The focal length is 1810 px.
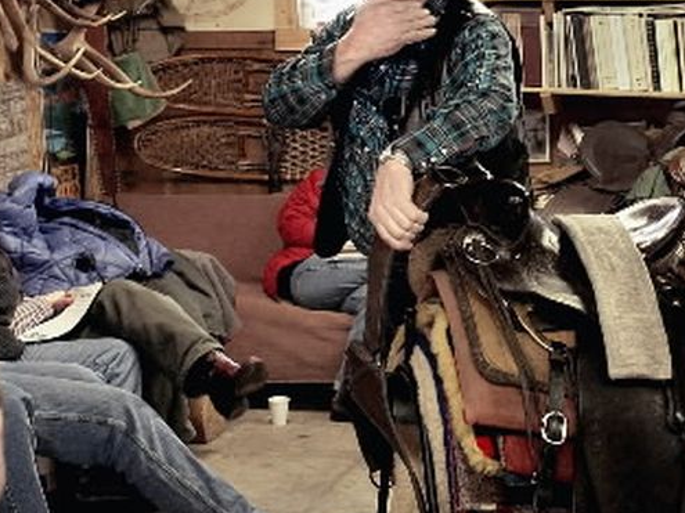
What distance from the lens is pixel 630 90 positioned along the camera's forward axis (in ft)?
22.5

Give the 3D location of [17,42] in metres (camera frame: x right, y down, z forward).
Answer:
(-1.12, -0.74, 6.23)

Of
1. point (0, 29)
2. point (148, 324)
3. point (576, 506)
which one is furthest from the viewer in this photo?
point (0, 29)

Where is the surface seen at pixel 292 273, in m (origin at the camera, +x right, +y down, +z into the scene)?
(-0.18, 0.06, 6.47)

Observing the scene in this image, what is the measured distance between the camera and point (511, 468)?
8.87ft

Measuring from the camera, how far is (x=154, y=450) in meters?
4.23

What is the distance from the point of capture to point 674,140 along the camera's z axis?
245 inches

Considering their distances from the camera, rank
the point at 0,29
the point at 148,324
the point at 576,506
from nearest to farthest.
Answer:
the point at 576,506 → the point at 148,324 → the point at 0,29

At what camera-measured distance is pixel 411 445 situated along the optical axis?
2963mm

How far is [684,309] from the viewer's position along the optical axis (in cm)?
279

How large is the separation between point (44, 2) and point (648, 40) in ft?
7.35

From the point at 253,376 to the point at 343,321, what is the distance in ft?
4.12

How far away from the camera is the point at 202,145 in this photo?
7465 mm

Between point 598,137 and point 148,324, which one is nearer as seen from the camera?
point 148,324

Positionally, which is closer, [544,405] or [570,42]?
[544,405]

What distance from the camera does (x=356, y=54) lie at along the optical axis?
3.10m

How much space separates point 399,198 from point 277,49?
4666 mm

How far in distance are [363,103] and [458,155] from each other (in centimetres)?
33

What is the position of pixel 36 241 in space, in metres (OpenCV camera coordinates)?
(-0.92, -0.05, 5.49)

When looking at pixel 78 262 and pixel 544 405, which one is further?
pixel 78 262

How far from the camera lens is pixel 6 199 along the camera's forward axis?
5.51 metres

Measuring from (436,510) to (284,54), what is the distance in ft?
15.8

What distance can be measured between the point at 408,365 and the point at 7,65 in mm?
3676
